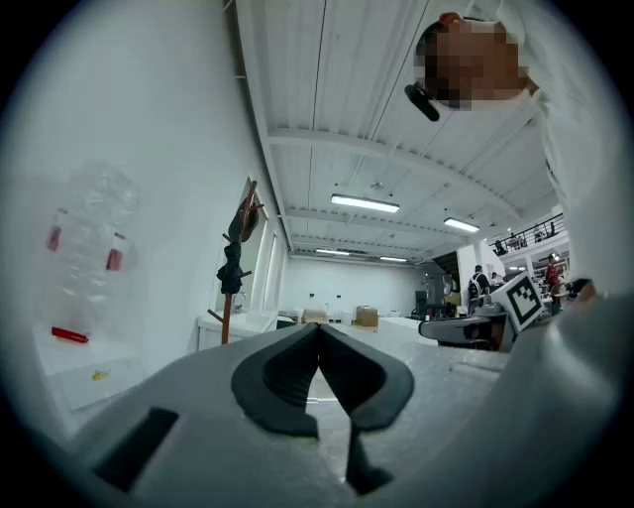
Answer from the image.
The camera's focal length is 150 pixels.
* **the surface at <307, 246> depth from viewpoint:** 16.3 feet
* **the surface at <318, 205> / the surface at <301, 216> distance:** 1.5 feet
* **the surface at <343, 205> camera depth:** 9.7 feet
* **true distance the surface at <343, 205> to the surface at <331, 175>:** 2.9 feet
